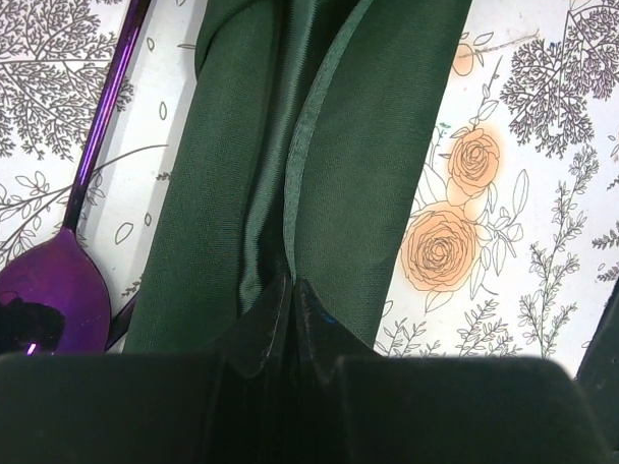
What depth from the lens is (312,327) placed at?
0.308ft

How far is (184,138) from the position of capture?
0.132 meters

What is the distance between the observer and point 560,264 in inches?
7.94

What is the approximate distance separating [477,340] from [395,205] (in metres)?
0.086

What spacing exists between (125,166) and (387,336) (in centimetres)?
12.5

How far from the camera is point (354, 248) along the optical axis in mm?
154

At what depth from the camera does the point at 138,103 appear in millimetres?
130

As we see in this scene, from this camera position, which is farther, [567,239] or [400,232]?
[567,239]

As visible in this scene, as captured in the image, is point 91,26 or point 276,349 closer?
point 276,349

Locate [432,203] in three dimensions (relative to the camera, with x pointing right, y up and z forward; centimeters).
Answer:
(5.2, 1.2, 17.2)

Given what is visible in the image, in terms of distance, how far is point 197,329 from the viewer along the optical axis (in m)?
0.142

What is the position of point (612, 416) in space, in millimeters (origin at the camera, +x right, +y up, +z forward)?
(176, -108, 235)

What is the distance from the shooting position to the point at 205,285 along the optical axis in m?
0.139

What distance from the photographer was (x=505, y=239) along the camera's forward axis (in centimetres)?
18.8

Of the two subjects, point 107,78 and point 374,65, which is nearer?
point 107,78

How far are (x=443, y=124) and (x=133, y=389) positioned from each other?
0.164 meters

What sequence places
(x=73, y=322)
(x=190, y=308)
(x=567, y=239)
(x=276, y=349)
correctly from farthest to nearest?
1. (x=567, y=239)
2. (x=190, y=308)
3. (x=73, y=322)
4. (x=276, y=349)

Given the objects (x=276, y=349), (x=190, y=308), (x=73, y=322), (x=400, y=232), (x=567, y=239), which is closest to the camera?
(x=276, y=349)

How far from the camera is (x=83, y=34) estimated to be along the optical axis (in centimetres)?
12.3

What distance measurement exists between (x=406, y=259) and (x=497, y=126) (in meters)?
0.071

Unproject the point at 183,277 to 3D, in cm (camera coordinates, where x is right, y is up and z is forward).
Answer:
(-4.3, -1.6, 13.6)

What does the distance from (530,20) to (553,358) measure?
165mm
